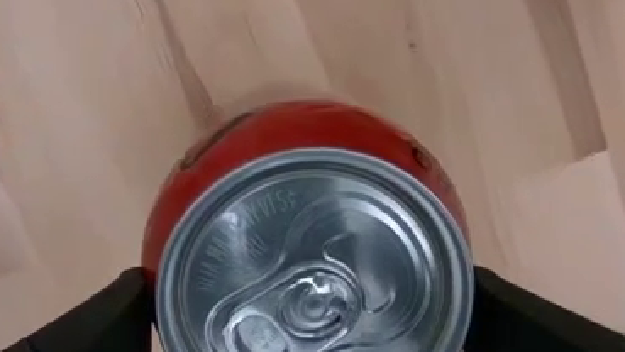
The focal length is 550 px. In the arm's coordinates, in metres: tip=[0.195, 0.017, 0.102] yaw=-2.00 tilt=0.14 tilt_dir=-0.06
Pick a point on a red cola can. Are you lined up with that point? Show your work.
Red cola can: at (309, 286)
Going straight down, the gripper lands at: (316, 289)
Error right in the picture ≈ -0.002 m
Error up in the picture ≈ 0.005 m
Picture right, in the arm's axes = (cos(yaw), sin(yaw)) = (cos(-2.00), sin(-2.00)) = (-0.416, -0.909)
Picture up, in the arm's axes = (-sin(yaw), cos(yaw)) = (0.909, -0.416)
Move = error right * picture right + error up * picture up = -0.002 * (-0.416, -0.909) + 0.005 * (0.909, -0.416) = (0.005, 0.000) m
New position = tip + move = (0.195, 0.017) + (0.005, 0.000) = (0.200, 0.017) m
Distance to move = sqrt(0.005^2 + 0.000^2) = 0.005 m
Lined up (within 0.02 m)? 0.005 < 0.02, so yes
